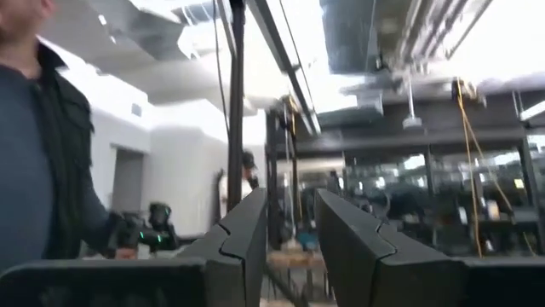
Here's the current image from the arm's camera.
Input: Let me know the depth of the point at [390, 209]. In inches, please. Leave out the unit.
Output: 176.5
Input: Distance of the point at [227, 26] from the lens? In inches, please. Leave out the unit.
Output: 34.6
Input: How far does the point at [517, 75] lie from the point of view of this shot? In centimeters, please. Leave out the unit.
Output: 416.3
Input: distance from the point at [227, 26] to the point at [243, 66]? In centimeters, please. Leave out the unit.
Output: 13.0
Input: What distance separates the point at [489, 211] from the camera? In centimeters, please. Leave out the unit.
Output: 400.4
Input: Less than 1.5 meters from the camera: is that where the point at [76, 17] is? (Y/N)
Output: N
